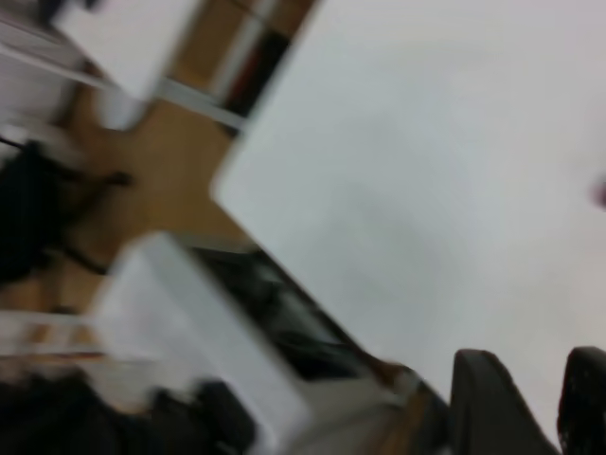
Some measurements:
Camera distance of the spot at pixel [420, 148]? 0.656 m.
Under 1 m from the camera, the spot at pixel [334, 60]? Yes.
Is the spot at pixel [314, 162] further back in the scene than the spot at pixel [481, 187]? Yes.
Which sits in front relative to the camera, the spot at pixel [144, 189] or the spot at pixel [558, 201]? The spot at pixel [558, 201].
